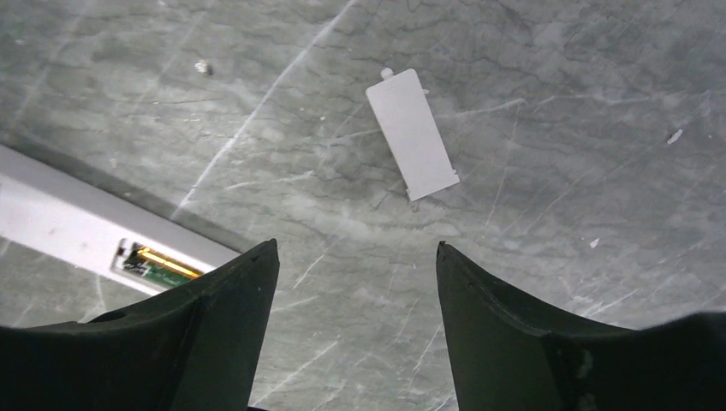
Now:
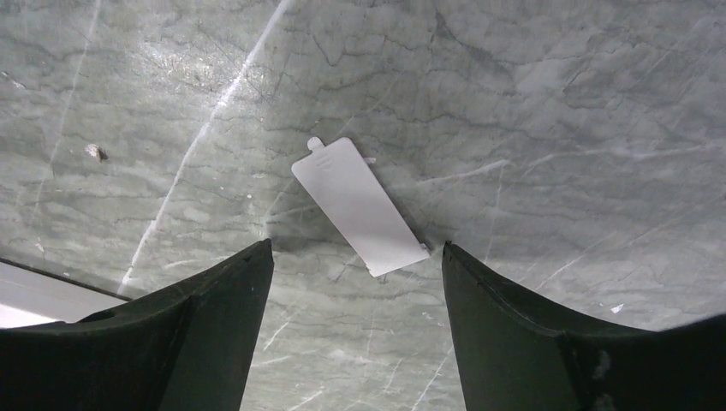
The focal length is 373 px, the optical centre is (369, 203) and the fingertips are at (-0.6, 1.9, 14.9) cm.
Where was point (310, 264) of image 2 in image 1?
[358, 190]
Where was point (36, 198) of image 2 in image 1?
[132, 109]
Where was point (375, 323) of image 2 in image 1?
[401, 256]
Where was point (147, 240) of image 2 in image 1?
[219, 158]
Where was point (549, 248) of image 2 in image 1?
[547, 180]
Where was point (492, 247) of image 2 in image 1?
[505, 178]
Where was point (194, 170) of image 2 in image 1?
[283, 91]
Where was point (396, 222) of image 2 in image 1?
[438, 148]
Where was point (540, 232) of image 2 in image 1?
[542, 164]
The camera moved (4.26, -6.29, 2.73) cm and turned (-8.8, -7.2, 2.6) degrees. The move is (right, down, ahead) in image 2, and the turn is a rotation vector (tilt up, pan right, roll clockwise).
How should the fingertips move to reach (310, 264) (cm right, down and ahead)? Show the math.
Same point in image 1: (358, 190)
Lens distortion: small
Without the rotation = (358, 190) rotated by (8.8, 7.2, -2.6) degrees = (403, 131)
Disparity in y = 131 − 264 = -133 px
Pixels from centre = 131 − 203 = -72 px
Depth = (focal length × move down − pixels from centre × move ahead) ÷ disparity = (373 × (-6.29) − (-72) × 2.73) ÷ (-133) = (-2346.17 − (-196.56)) ÷ (-133) = -2149.61 ÷ (-133) = 16.2 cm
Right of the camera = (x − centre x) × depth ÷ focal length = (310 − 369) × 16.2 ÷ 373 = -2.6 cm
Down from the camera = (y − centre y) × depth ÷ focal length = (264 − 203) × 16.2 ÷ 373 = 2.6 cm
Offset = (right, down, depth) − fingertips = (-2.6, 2.6, 16.2) − (-0.6, 1.9, 14.9) = (-2.0, 0.7, 1.3) cm
Between the fingers? maybe
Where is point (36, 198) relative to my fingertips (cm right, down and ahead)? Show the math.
Same point in image 1: (132, 109)
Lens distortion: small
Without the rotation = (132, 109) rotated by (8.8, 7.2, -2.6) degrees = (179, 64)
Disparity in x = 179 − 36 = 143 px
Pixels from centre = 179 − 369 = -190 px
Depth = (focal length × move right − pixels from centre × move ahead) ÷ disparity = (373 × 4.26 − (-190) × 2.73) ÷ 143 = (1588.98 − (-518.7)) ÷ 143 = 2107.68 ÷ 143 = 14.7 cm
Right of the camera ≈ -13.3 cm
Down from the camera ≈ -0.2 cm
Offset = (right, down, depth) − fingertips = (-13.3, -0.2, 14.7) − (-0.6, 1.9, 14.9) = (-12.7, -2.1, -0.2) cm
Between the fingers? no
